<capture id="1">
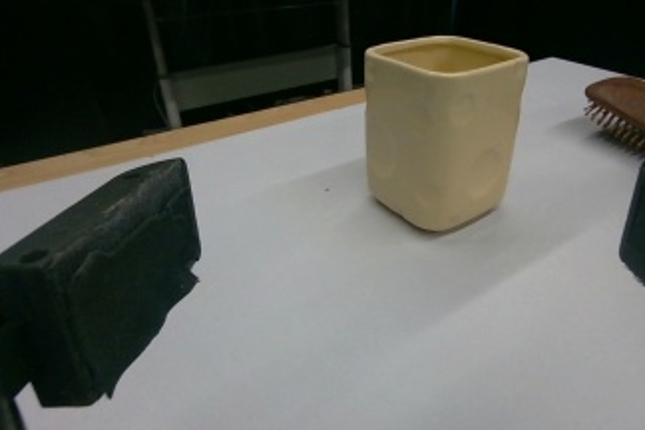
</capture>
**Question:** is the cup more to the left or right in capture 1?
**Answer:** right

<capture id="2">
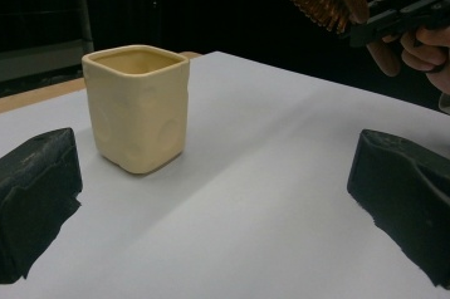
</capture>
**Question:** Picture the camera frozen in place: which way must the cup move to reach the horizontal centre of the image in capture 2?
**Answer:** right

